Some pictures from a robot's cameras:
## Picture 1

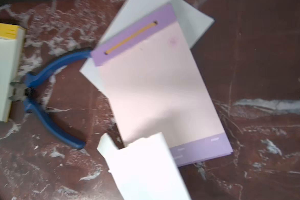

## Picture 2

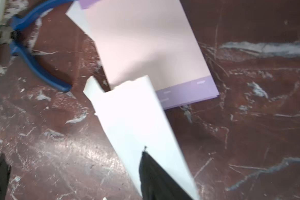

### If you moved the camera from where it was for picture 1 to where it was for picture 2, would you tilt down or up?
down

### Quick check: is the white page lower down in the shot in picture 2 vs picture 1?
no

